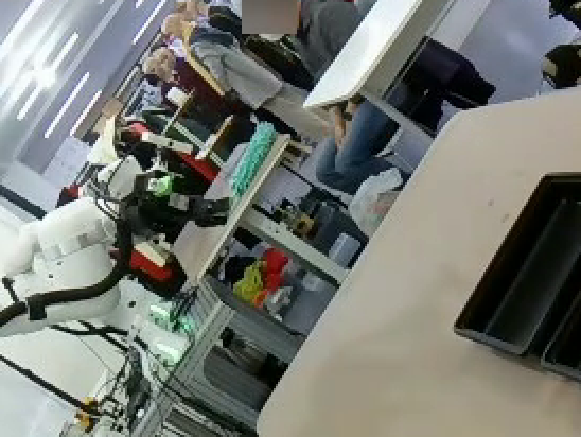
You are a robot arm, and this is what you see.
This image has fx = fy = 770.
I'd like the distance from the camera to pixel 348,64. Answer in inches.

about 95.1 inches

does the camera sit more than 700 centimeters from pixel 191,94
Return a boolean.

false

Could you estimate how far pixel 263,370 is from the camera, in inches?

about 116.9 inches

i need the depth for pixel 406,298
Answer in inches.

about 37.5 inches

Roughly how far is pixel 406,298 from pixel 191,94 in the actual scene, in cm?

about 450.1 centimeters

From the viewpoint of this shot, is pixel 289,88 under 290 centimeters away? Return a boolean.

false

